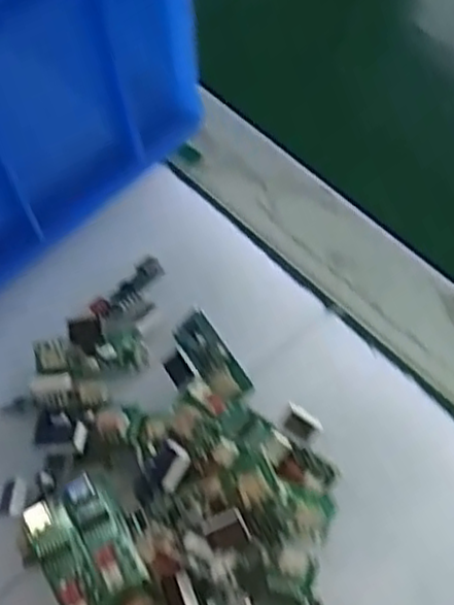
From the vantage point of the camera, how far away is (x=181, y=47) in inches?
11.26

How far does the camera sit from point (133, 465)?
0.244 metres

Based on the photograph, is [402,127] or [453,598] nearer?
[453,598]

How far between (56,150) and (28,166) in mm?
12

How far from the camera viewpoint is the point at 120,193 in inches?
12.22

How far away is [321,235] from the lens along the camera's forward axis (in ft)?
1.085

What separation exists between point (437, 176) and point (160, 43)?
881 millimetres

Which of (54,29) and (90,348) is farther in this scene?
(90,348)

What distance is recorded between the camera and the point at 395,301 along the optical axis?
0.317 meters

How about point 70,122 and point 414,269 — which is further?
point 414,269

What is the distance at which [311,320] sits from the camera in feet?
0.901

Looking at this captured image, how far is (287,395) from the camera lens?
25.8 centimetres

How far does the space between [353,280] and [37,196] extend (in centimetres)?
13.2

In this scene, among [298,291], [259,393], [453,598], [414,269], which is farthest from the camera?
[414,269]

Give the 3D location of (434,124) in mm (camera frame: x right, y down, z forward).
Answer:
(282, -241, 1059)

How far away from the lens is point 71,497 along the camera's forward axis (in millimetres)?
239

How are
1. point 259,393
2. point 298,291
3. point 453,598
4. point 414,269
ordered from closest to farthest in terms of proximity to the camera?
1. point 453,598
2. point 259,393
3. point 298,291
4. point 414,269

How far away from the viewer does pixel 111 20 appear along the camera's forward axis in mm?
251

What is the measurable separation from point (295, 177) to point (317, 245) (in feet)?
0.113

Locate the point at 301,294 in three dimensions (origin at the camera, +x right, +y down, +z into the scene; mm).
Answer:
(27, -3, 282)

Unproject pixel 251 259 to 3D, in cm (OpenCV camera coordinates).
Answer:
(0.9, -1.6, 28.9)

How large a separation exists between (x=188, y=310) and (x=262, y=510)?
8.1cm

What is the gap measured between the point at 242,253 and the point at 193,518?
0.106m
